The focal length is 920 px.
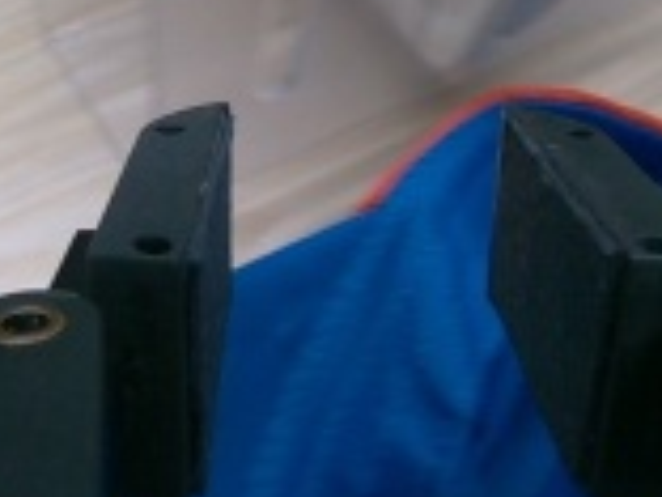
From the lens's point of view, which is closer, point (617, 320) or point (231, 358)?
point (617, 320)

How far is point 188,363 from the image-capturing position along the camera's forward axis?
82 mm

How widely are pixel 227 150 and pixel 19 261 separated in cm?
10.9

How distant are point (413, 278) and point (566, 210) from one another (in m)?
0.066

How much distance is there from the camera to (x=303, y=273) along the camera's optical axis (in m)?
0.154

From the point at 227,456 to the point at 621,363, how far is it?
0.279 ft

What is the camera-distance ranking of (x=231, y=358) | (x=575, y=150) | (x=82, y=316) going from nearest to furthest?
(x=82, y=316)
(x=575, y=150)
(x=231, y=358)

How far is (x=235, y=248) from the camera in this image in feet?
0.673

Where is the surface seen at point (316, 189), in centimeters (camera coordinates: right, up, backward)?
(-0.4, 1.4, -21.7)

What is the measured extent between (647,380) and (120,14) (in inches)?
7.44

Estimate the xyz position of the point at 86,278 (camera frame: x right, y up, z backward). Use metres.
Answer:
(-0.021, -0.002, -0.079)

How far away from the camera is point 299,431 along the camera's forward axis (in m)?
0.153

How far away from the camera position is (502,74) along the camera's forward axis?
0.245m

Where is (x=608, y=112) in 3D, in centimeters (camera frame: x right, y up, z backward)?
(5.3, 2.6, -17.5)

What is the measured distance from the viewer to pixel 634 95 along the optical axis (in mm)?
247

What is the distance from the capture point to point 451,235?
0.161 metres

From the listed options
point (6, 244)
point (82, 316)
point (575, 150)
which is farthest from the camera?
point (6, 244)

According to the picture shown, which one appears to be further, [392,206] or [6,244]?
[6,244]

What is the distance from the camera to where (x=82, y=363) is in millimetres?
69

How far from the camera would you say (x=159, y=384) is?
8.1cm

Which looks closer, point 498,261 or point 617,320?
point 617,320

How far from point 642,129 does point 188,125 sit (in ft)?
0.330
